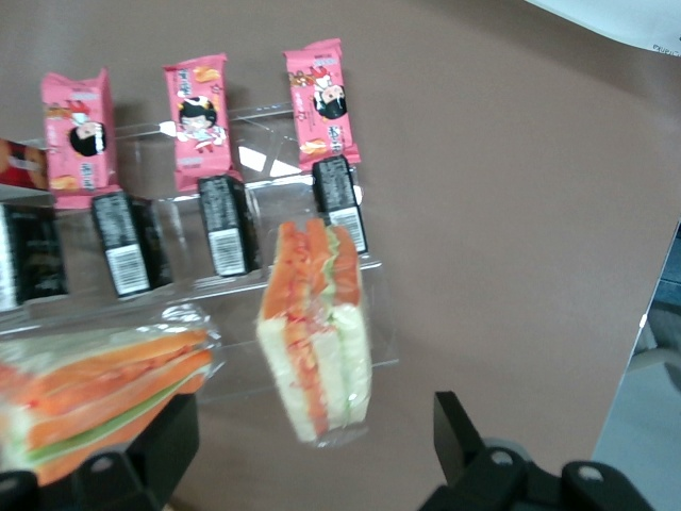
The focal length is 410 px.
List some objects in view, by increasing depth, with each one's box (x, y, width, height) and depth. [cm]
- black snack packet: [92, 192, 80, 105]; 28.4 cm
- black snack packet: [198, 175, 63, 102]; 28.9 cm
- black snack packet: [0, 204, 67, 107]; 29.0 cm
- black snack packet: [313, 155, 55, 98]; 29.4 cm
- red snack packet: [0, 139, 48, 50]; 34.1 cm
- pink snack packet: [41, 68, 79, 141]; 35.3 cm
- pink snack packet: [164, 53, 79, 139]; 36.0 cm
- pink snack packet: [284, 38, 77, 132]; 37.0 cm
- clear plastic tray: [0, 103, 397, 297]; 43.2 cm

